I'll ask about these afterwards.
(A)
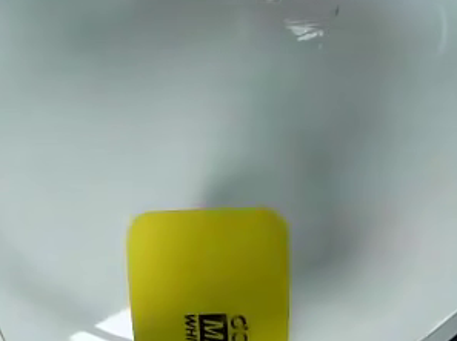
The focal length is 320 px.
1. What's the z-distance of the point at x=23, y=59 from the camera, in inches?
Its depth is about 8.2 inches.
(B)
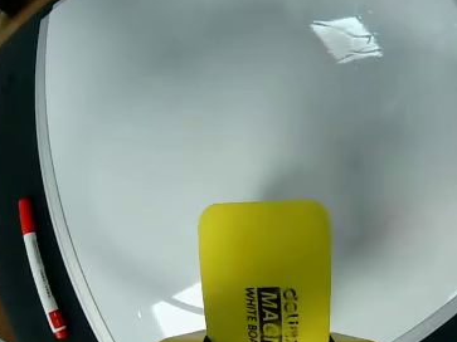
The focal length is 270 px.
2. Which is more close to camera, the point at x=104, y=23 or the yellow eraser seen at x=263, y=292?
It's the yellow eraser seen at x=263, y=292.
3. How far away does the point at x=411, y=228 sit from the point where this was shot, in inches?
6.8 inches or so.
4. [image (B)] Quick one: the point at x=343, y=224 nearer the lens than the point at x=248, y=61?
Yes
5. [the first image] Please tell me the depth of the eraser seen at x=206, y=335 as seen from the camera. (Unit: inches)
It's about 3.3 inches away.
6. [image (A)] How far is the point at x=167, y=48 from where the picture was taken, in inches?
The point at x=167, y=48 sits about 8.5 inches away.
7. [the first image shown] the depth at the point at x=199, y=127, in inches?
8.0 inches, roughly.
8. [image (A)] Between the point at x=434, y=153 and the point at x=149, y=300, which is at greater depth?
Farther: the point at x=434, y=153
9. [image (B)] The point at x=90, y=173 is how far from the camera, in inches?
8.4 inches or so.
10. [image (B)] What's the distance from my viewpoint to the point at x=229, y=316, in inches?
The depth is 3.2 inches.
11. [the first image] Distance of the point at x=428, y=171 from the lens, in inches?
I'd say 8.3 inches.
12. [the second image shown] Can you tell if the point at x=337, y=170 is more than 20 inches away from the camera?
No
